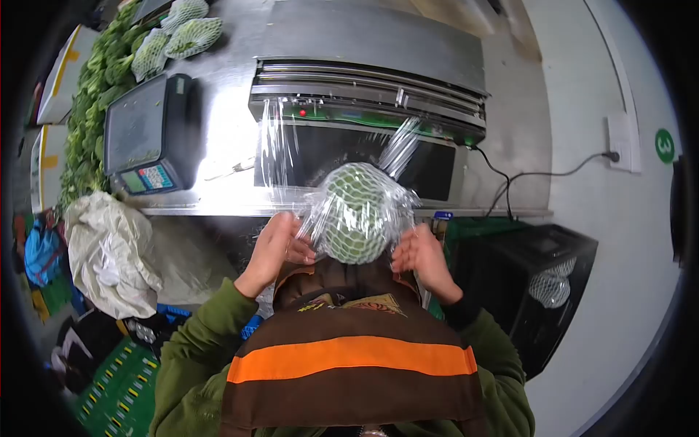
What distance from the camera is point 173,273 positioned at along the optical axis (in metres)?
0.603

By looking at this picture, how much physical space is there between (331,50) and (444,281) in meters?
0.460

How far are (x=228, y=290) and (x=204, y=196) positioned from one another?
1.255 feet

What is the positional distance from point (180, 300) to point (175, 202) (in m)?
0.439

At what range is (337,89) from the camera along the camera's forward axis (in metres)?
0.361

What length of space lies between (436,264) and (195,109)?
0.733m

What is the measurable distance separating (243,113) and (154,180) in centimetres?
33.6

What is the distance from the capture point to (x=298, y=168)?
23.87 inches

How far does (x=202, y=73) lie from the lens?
47.4 cm

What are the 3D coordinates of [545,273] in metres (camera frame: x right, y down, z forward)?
(0.671, 0.208, 0.509)

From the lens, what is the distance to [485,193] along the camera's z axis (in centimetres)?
61.3

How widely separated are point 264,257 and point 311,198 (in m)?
0.139

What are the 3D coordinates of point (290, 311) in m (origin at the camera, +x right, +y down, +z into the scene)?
(-0.066, 0.116, 0.236)

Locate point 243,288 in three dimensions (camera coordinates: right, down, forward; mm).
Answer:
(-158, 117, 298)

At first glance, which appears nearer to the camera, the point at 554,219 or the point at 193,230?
the point at 554,219

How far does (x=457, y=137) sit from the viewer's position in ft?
1.439

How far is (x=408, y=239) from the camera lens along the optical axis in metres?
0.404

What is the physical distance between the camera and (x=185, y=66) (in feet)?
1.482

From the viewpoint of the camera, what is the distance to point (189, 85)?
1.490 ft
